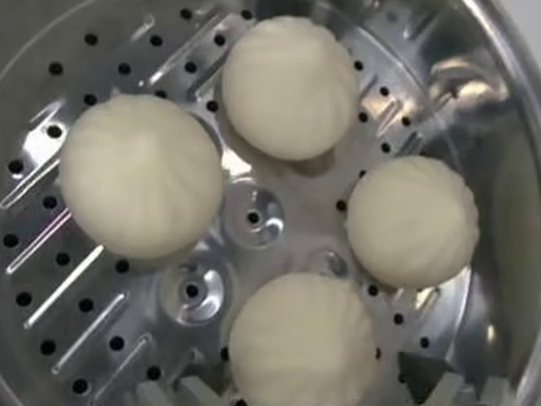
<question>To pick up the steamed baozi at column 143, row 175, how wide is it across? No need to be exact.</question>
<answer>roughly 7cm</answer>
